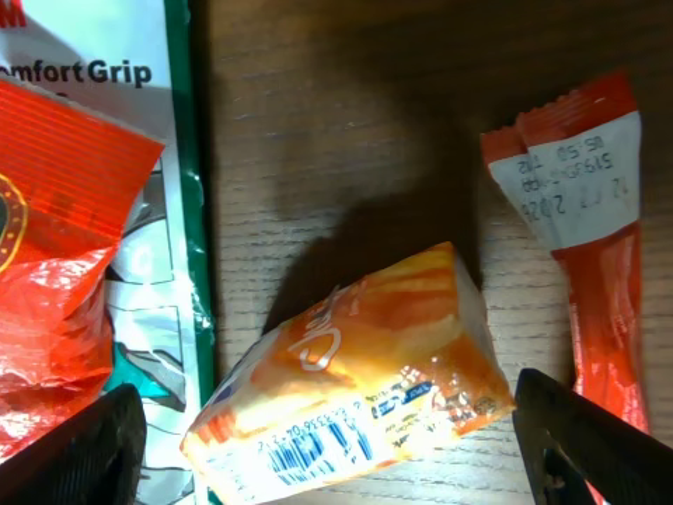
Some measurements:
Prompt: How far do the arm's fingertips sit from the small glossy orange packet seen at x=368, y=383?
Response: 0.013 m

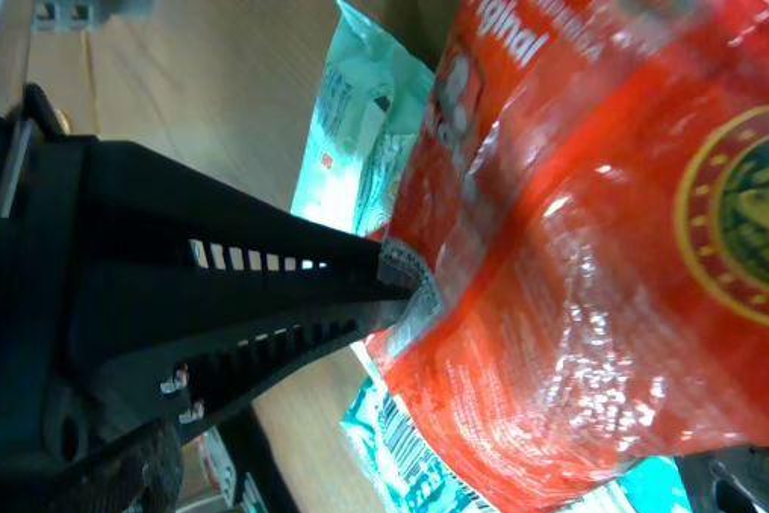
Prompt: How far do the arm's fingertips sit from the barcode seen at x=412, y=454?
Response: 0.107 m

